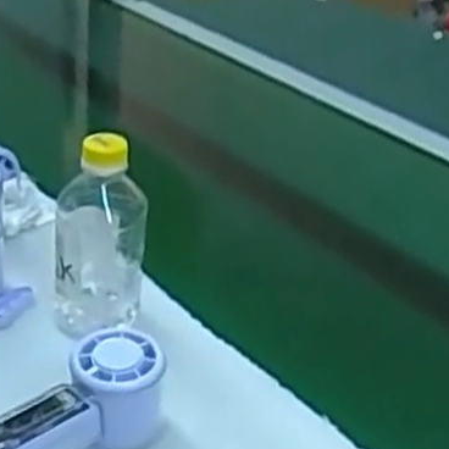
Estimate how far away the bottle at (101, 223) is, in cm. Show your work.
Edge pixels: (101, 132), (101, 328)
Real span: about 13.9 cm
Span in the image = 328 - 132 = 196 px
Focal length: about 910 px
Depth = focal length * real span / span in the image = 910 * 13.9 / 196 = 64.5 cm
